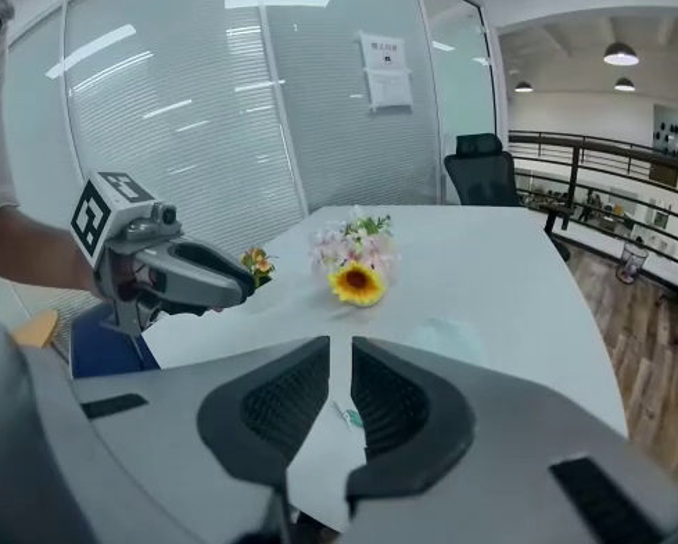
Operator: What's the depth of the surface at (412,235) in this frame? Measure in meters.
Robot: Around 0.672 m.
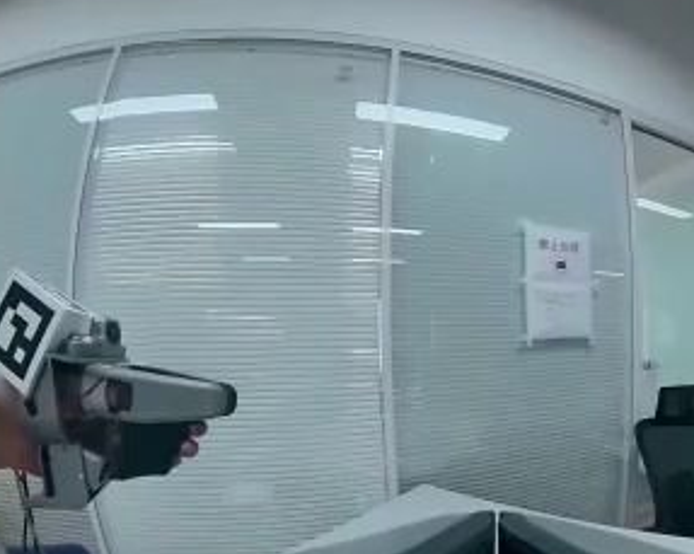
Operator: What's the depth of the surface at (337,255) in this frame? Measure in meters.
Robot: Around 1.261 m.
